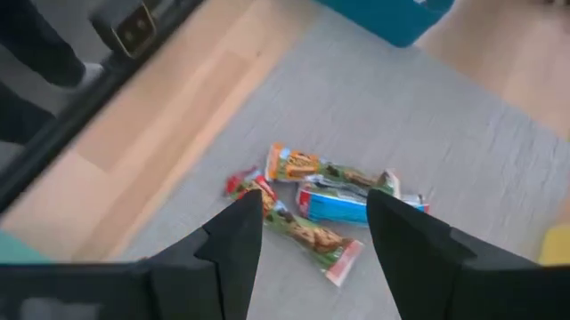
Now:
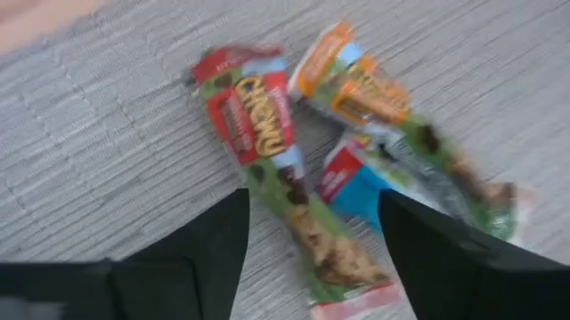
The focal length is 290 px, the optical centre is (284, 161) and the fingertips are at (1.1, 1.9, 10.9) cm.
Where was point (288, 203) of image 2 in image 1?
[287, 224]
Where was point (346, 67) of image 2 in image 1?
[286, 158]
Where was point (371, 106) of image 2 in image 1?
[302, 169]
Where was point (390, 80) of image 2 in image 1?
[307, 155]
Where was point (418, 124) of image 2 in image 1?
[325, 167]
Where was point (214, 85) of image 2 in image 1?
[236, 191]
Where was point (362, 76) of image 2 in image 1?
[294, 159]
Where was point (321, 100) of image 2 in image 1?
[281, 177]
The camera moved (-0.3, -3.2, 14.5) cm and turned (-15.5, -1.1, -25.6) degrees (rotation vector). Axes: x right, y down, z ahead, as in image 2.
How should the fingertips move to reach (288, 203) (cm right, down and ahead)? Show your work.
Same point in image 1: (287, 224)
Lens distortion: small
With the camera's turn undone = (287, 224) rotated by (15.5, 1.1, 25.6) degrees = (282, 144)
Disparity in y = 144 - 203 = -59 px
Pixels from centre = 144 - 161 = -17 px
Depth = (focal length * move down - pixels from centre * move ahead) / disparity = (290 * (-3.2) - (-17) * 14.5) / (-59) = (-928 - (-246.5)) / (-59) = -681.5 / (-59) = 11.6 cm
Right of the camera = (x - centre x) * depth / focal length = (288 - 284) * 11.6 / 290 = 0.2 cm
Down from the camera = (y - centre y) * depth / focal length = (203 - 161) * 11.6 / 290 = 1.7 cm
From the fingertips = (right, down, depth) - fingertips = (0.2, 1.7, 11.6) - (1.1, 1.9, 10.9) = (-0.9, -0.2, 0.7) cm
Between the fingers? maybe
